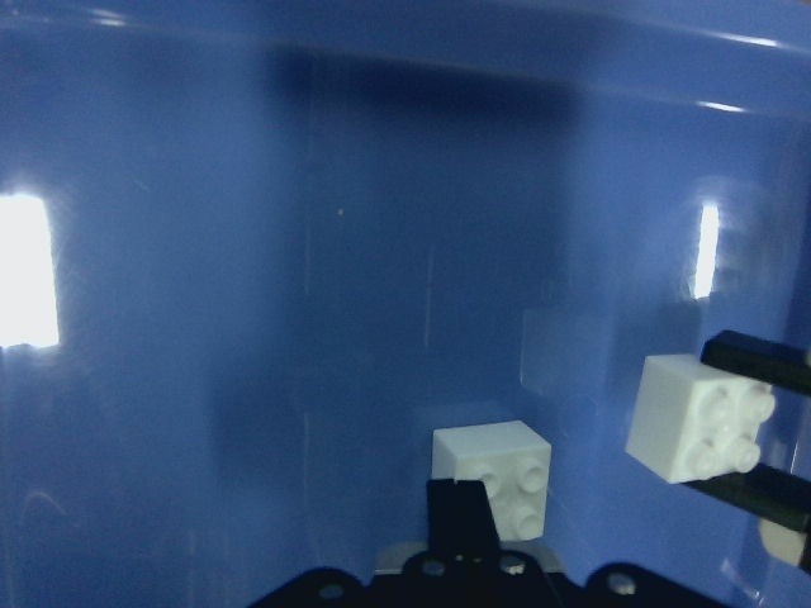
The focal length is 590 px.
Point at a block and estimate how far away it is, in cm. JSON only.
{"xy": [700, 414], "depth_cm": 16.8}
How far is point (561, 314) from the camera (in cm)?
19.8
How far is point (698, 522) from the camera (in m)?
0.241
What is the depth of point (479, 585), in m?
0.108
